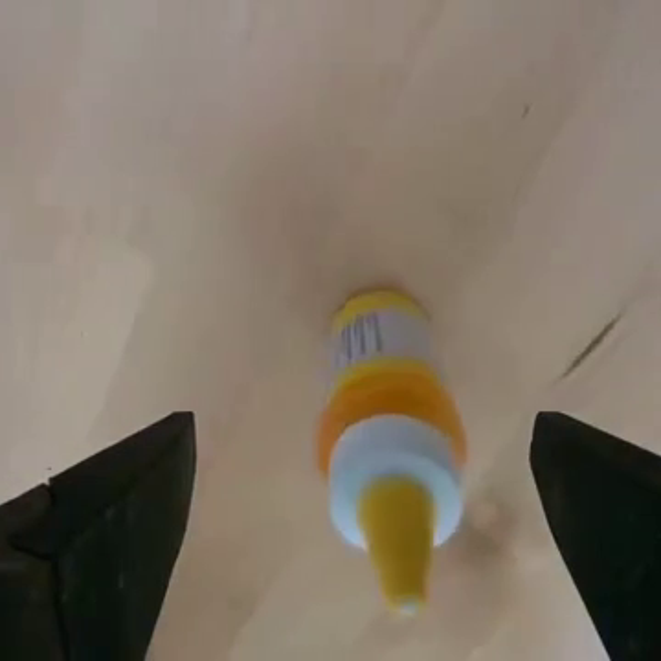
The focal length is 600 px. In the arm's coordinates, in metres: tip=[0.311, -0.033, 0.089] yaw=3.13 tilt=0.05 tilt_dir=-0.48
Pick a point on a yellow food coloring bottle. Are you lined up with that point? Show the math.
Yellow food coloring bottle: at (384, 432)
Going straight down, the gripper lands at: (339, 338)
Offset right in the image ≈ 0.008 m
Offset up in the image ≈ -0.005 m
Image right, in the arm's axes = (cos(yaw), sin(yaw)) = (cos(3.13), sin(3.13)) = (-1.000, 0.012)
Image up, in the arm's axes = (-sin(yaw), cos(yaw)) = (-0.012, -1.000)
Move = offset right × image right + offset up × image up = 0.008 × (-1.000, 0.012) + (-0.005) × (-0.012, -1.000) = (-0.008, 0.005) m
Goal = tip + move = (0.311, -0.033) + (-0.008, 0.005) = (0.303, -0.028) m
Distance to move = √((-0.008)² + 0.005²) = 0.009 m
Lined up (within 0.02 m)? 0.009 < 0.02, so yes
